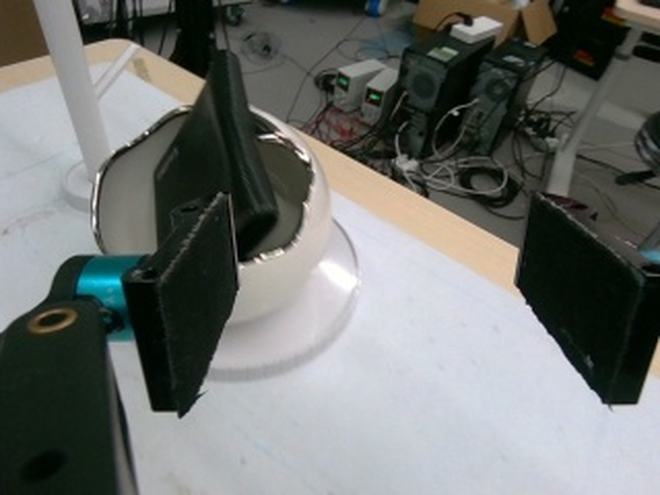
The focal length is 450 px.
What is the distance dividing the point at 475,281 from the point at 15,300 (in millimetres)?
322

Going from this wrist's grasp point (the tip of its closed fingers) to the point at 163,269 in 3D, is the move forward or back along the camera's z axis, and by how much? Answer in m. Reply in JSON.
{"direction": "back", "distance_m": 0.036}

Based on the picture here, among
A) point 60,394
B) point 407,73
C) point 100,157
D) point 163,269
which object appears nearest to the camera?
point 60,394

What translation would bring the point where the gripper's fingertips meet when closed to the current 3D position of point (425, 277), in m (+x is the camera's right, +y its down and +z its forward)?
(0.063, 0.017, 0.234)

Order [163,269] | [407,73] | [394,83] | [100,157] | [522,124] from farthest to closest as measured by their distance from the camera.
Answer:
[522,124], [394,83], [407,73], [100,157], [163,269]

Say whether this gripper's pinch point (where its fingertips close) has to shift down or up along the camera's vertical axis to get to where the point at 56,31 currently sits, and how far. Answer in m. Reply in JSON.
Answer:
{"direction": "up", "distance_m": 0.140}

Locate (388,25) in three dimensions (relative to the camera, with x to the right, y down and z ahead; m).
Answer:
(0.342, -1.284, 2.575)

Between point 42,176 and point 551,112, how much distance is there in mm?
1923

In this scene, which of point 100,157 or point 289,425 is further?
point 100,157

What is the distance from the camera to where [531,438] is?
26.4 cm

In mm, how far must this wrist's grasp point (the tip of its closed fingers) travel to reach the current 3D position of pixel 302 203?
131

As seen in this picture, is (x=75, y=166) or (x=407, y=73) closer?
(x=75, y=166)

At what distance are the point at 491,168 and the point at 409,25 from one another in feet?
4.679

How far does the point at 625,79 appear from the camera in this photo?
1503 mm

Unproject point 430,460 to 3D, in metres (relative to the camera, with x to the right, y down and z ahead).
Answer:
(0.056, 0.119, 0.248)

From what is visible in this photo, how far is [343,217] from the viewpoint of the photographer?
0.383m

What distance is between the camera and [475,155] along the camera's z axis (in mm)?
1649

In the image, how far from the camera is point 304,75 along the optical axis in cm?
202.3

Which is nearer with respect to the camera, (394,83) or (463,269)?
(463,269)

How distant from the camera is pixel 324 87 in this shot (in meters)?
1.904

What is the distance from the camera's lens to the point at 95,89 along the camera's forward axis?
0.322 m

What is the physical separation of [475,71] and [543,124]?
1.632 feet

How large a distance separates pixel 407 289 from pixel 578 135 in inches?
61.06

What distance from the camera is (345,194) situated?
0.416 meters

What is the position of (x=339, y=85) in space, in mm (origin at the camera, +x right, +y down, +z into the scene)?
(38, -632, 1745)

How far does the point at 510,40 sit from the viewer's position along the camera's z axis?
64.69 inches

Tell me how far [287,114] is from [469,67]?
27.57 inches
